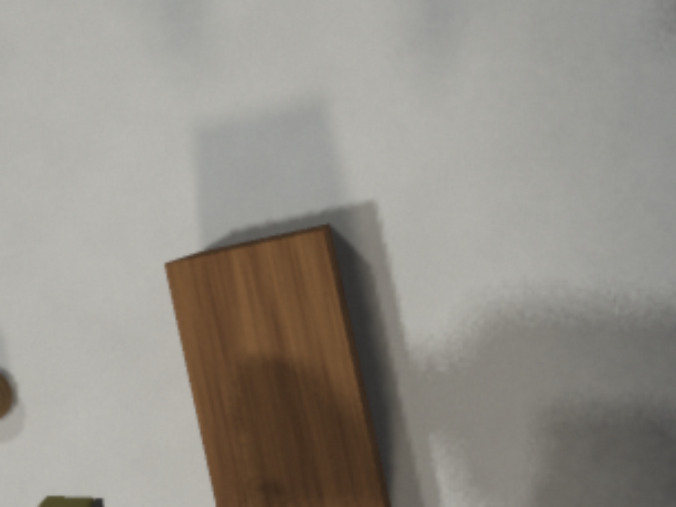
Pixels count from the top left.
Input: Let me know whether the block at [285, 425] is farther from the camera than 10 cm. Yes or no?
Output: yes
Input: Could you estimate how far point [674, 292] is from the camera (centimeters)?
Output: 27.0 cm
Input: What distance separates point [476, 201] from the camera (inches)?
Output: 10.6 in
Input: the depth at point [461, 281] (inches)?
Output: 10.7 in
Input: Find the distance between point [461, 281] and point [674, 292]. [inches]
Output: 3.1 in
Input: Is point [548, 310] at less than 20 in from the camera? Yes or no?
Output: yes
